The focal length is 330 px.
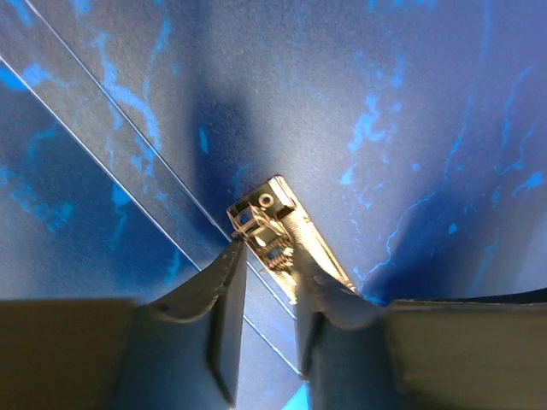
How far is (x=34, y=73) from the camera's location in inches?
4.31

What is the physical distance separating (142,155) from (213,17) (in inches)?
2.23

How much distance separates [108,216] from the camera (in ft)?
0.434

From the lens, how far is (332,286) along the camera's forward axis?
0.306 ft

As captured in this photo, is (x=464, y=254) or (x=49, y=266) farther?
(x=464, y=254)

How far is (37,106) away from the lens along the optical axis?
0.113 meters

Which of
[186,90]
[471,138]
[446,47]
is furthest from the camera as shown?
[471,138]

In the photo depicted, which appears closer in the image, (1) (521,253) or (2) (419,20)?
(2) (419,20)

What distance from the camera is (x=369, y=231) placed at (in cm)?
16.9

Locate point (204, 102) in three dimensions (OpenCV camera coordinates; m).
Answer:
(-0.027, -0.040, 0.127)

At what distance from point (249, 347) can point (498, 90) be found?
0.179 meters

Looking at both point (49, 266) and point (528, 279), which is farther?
point (528, 279)

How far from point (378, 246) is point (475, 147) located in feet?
0.232

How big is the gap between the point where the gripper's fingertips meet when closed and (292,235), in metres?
0.014

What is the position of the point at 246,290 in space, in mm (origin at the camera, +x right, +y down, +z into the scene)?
(-14, 40, 162)

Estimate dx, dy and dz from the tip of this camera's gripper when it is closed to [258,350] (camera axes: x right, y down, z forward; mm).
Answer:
(-7, 57, 28)

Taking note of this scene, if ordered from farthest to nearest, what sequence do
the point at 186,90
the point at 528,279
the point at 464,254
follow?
1. the point at 528,279
2. the point at 464,254
3. the point at 186,90

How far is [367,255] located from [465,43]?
0.109 m

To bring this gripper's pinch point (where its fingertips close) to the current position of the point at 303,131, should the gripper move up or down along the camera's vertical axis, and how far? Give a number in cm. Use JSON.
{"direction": "up", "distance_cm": 5.2}

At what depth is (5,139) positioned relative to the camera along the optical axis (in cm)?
11.4

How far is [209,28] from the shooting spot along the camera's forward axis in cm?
11.9

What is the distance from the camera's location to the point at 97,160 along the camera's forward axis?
12.4 centimetres

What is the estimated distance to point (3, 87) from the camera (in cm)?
10.9

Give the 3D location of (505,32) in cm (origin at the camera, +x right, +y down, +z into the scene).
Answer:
(10.5, -8.0, 15.0)

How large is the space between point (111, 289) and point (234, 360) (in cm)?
7.0

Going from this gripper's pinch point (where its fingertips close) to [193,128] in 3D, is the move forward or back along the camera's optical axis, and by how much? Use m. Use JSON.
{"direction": "back", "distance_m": 0.020}

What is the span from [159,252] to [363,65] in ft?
0.385
